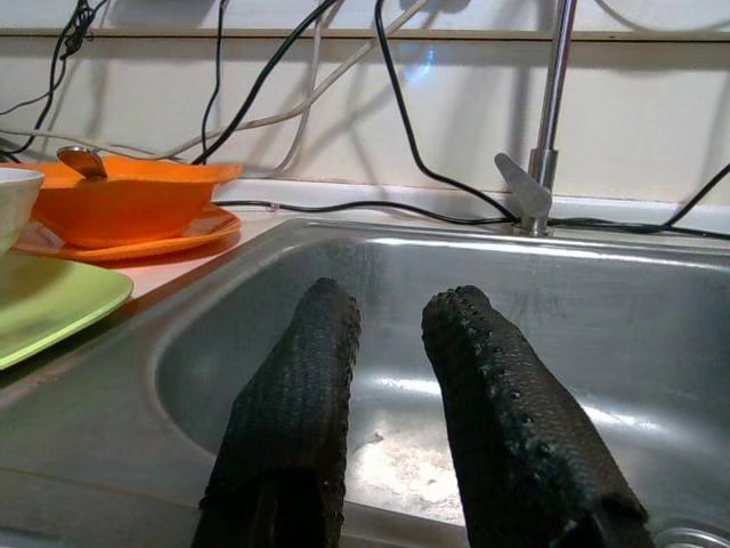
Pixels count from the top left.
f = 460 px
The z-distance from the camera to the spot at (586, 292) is 45 cm.
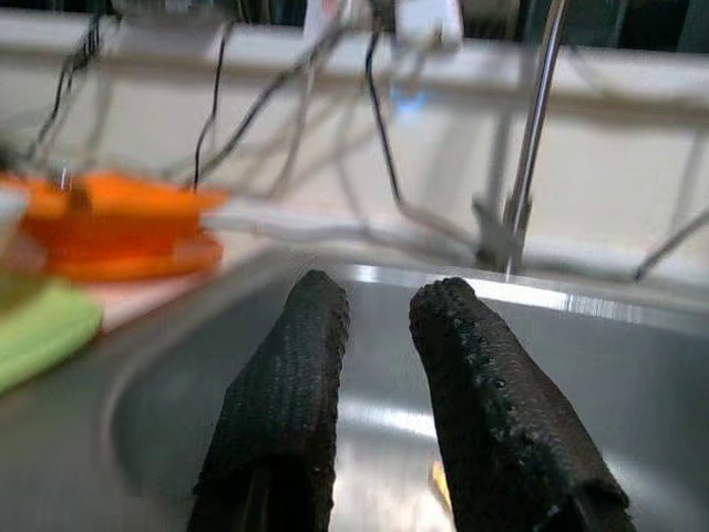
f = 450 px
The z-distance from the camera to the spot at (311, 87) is 52 cm.
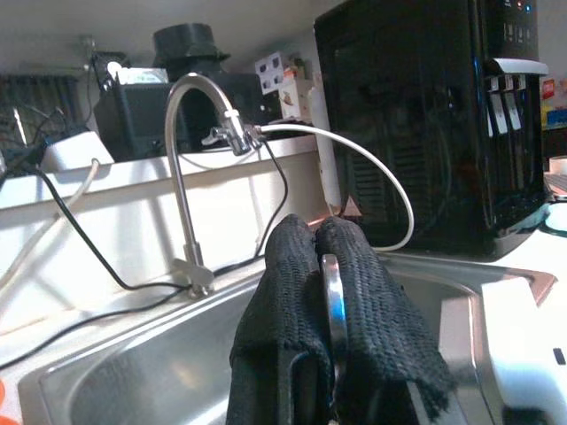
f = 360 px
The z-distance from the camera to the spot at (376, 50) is 60 cm.
